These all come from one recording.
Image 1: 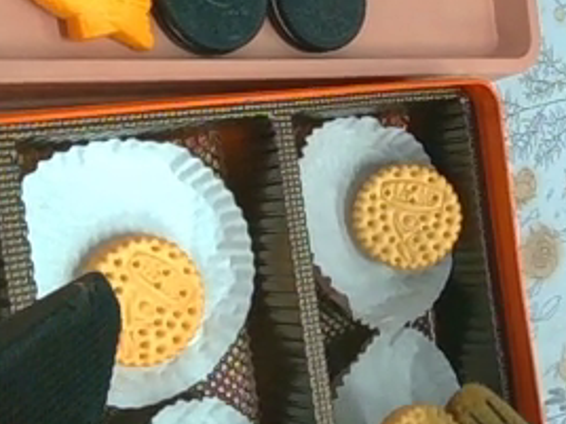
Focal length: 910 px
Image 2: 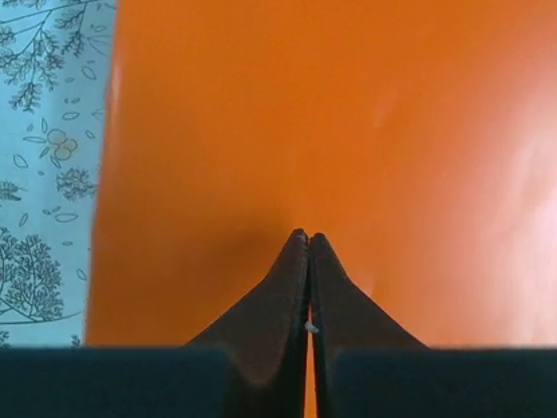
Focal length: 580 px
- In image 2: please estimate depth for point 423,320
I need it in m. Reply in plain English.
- The camera sees point 423,320 at a depth of 0.174 m.
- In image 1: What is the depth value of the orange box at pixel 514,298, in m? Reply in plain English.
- The depth at the orange box at pixel 514,298 is 0.400 m.
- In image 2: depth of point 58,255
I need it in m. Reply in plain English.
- In camera coordinates, point 58,255 has a depth of 0.315 m.
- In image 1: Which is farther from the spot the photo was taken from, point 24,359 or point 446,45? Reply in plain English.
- Out of point 24,359 and point 446,45, the one further from the camera is point 446,45.
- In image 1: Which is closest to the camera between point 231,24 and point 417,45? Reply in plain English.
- Checking point 231,24 against point 417,45, the one with less depth is point 231,24.
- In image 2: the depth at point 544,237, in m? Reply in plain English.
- The camera is separated from point 544,237 by 0.182 m.
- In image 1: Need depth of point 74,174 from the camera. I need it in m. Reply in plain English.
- The image puts point 74,174 at a depth of 0.331 m.
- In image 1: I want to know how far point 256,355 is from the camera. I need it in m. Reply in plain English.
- Seen from the camera, point 256,355 lies at a depth of 0.371 m.
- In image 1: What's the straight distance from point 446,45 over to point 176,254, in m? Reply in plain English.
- Straight-line distance, point 446,45 to point 176,254: 0.173 m.
